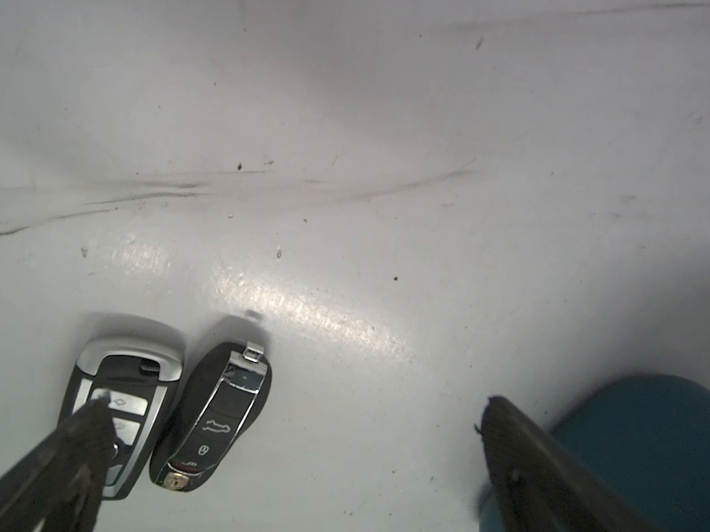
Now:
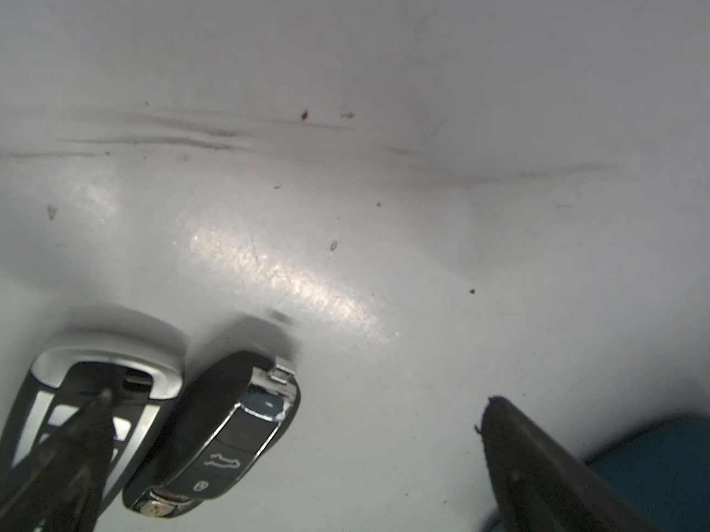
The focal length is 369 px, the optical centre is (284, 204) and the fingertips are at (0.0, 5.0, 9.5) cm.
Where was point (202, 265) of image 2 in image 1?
[188, 279]
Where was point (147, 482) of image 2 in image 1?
[165, 455]
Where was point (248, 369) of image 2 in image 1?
[228, 352]
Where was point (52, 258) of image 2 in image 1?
[86, 283]
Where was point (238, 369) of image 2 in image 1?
[221, 354]
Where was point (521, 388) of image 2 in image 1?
[466, 360]
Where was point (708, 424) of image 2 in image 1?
[654, 381]
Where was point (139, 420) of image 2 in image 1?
[153, 399]
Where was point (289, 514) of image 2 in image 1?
[293, 495]
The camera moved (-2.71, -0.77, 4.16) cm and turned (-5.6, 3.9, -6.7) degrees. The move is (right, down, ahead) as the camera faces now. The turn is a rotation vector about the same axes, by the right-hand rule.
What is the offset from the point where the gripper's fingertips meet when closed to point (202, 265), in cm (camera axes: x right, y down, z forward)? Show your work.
Same point in image 1: (188, 279)
Lens distortion: small
Corrected for the turn = (188, 279) rotated by (5.6, -3.9, 6.7) degrees = (156, 230)
Shift in x = 156 - 202 = -46 px
Pixels from centre = 156 - 284 = -128 px
Depth = (focal length * move right - pixels from centre * move ahead) / shift = (369 * (-2.71) - (-128) * 4.16) / (-46) = (-999.99 - (-532.48)) / (-46) = -467.51 / (-46) = 10.2 cm
Right of the camera = (x - centre x) * depth / focal length = (202 - 284) * 10.2 / 369 = -2.3 cm
Down from the camera = (y - centre y) * depth / focal length = (265 - 204) * 10.2 / 369 = 1.7 cm
Offset = (right, down, depth) - fingertips = (-2.3, 1.7, 10.2) - (0.0, 5.0, 9.5) = (-2.3, -3.3, 0.7) cm
Would closing now pinch that exact spot? no
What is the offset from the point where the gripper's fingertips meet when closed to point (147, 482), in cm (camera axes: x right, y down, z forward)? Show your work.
Same point in image 1: (165, 455)
Lens distortion: small
Corrected for the turn = (165, 455) rotated by (5.6, -3.9, 6.7) degrees = (119, 395)
Shift in y = 395 - 482 = -87 px
Pixels from centre = 395 - 204 = 191 px
Depth = (focal length * move down - pixels from centre * move ahead) / shift = (369 * (-0.77) - 191 * 4.16) / (-87) = (-284.13 - 794.56) / (-87) = -1078.69 / (-87) = 12.4 cm
Right of the camera: about -4.6 cm
Down from the camera: about 8.8 cm
Offset = (right, down, depth) - fingertips = (-4.6, 8.8, 12.4) - (0.0, 5.0, 9.5) = (-4.6, 3.8, 2.9) cm
Would closing now pinch that exact spot? no
